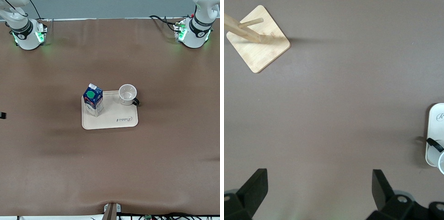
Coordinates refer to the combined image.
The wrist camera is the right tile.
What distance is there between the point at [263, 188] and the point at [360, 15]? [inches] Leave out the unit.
23
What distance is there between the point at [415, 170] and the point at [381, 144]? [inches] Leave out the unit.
6
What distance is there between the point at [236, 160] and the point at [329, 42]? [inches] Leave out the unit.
21
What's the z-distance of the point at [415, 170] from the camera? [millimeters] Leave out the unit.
629
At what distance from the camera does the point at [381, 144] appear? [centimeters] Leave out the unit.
62
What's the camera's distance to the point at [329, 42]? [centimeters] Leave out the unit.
58
